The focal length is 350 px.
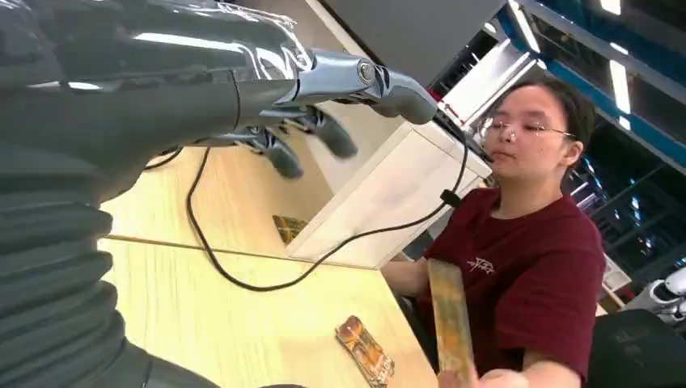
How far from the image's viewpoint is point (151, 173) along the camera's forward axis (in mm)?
346

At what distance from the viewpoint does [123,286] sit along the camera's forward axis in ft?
0.832

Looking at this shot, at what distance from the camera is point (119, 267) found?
0.261 m

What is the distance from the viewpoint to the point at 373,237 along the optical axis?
17.75 inches
